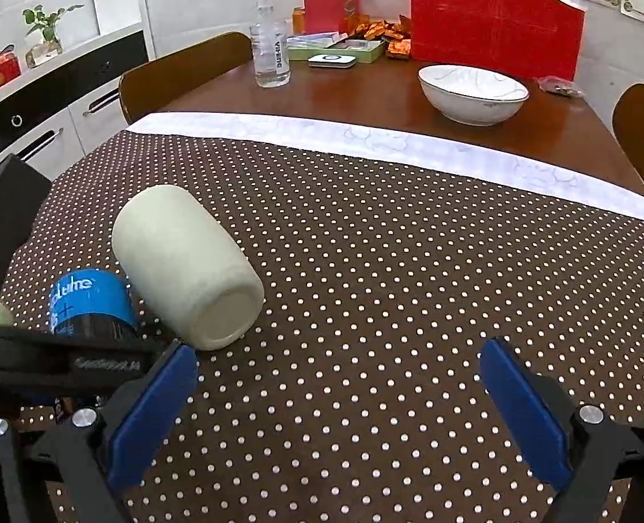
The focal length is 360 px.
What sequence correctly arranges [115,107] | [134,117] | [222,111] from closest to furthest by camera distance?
[222,111] → [134,117] → [115,107]

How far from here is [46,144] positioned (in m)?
0.883

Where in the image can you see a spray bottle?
[270, 42]

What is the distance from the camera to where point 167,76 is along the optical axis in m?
0.655

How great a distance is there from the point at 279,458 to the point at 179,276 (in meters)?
0.114

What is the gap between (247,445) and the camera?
179mm

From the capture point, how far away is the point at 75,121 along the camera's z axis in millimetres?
969

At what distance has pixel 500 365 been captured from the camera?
0.097 metres

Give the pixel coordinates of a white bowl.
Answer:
(473, 93)

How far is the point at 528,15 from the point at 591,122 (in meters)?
0.283

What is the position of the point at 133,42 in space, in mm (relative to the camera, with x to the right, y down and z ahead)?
(-759, -851, 1066)

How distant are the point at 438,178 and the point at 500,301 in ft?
0.529

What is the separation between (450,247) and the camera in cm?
27.3

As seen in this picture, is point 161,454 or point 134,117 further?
point 134,117

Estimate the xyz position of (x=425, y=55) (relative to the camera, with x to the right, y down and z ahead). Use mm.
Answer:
(241, -485, 713)

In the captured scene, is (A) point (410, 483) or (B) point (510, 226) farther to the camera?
(B) point (510, 226)

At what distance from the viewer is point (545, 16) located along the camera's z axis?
0.506 meters

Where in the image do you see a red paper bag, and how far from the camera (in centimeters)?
[495, 22], 57.4 centimeters

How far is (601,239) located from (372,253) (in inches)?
8.96

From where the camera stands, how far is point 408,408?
0.188 m
